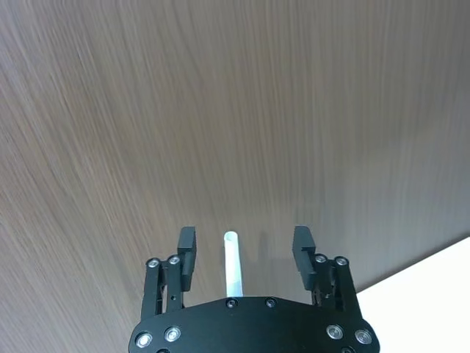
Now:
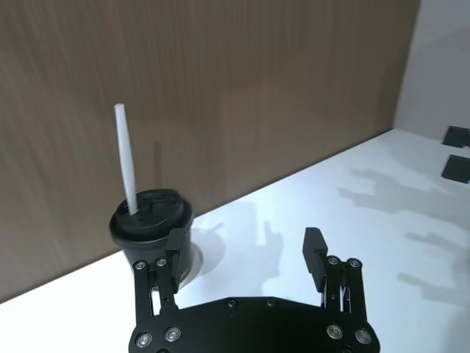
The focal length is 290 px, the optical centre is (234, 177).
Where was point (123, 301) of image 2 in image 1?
out of view
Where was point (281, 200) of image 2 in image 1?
[452, 293]
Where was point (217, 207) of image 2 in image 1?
hidden
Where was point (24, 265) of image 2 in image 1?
out of view
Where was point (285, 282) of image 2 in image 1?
out of view
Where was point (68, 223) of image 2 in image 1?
hidden
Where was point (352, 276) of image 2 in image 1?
on the gripper
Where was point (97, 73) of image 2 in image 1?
[211, 148]
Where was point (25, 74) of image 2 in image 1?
[127, 161]
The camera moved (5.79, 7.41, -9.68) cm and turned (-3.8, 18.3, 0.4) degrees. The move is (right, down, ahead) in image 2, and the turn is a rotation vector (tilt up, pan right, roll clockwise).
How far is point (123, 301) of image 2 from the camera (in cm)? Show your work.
Same point in image 1: out of view, so can't triangulate
Estimated depth ≈ 34.2 cm
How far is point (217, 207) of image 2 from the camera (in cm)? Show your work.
Same point in image 1: hidden, so can't triangulate
Estimated depth ≈ 51.4 cm
